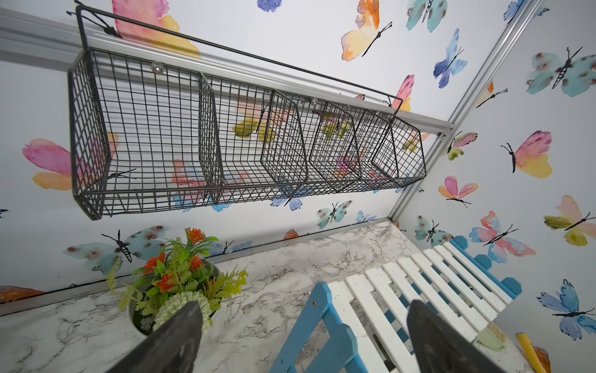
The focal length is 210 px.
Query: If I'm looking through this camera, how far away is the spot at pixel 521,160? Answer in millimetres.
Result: 614 millimetres
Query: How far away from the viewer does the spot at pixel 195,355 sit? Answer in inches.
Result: 3.6 inches
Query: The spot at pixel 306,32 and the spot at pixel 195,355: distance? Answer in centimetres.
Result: 41.0 centimetres
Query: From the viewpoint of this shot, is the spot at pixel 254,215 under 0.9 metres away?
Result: yes
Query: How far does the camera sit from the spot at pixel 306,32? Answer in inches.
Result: 13.7 inches
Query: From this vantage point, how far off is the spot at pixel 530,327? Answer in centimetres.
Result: 62.2 centimetres
